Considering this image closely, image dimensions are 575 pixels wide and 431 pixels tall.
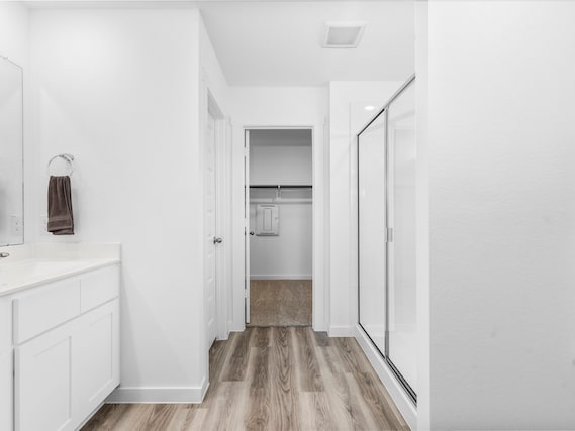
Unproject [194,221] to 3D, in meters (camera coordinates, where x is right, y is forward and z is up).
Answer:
(-0.57, 2.33, -0.04)

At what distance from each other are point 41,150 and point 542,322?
8.76 feet

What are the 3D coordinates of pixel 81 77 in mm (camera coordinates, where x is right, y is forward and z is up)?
(-1254, 2294, 841)

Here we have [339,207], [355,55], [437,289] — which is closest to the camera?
[437,289]

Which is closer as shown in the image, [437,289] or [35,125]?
[437,289]

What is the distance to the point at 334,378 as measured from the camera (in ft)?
8.84

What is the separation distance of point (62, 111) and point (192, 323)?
1.51 m

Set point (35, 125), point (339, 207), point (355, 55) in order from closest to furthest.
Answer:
point (35, 125) < point (355, 55) < point (339, 207)

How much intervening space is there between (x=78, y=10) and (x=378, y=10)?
6.09 feet

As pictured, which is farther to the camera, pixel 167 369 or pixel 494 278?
pixel 167 369

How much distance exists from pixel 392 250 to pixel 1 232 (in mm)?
2351

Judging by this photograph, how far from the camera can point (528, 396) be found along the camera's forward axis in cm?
132

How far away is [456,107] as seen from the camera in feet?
4.31

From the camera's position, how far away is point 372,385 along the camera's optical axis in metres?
2.58

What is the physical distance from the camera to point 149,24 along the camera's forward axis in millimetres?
2312

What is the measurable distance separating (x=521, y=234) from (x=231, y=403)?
1875mm

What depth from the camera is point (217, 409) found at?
2.25 meters

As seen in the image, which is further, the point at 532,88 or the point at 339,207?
the point at 339,207

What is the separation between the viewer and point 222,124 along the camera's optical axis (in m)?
3.54

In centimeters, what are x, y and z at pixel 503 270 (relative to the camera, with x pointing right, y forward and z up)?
(74, 131, -19)

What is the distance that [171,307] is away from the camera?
7.61 feet

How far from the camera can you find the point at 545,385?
4.34ft

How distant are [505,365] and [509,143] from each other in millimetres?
766
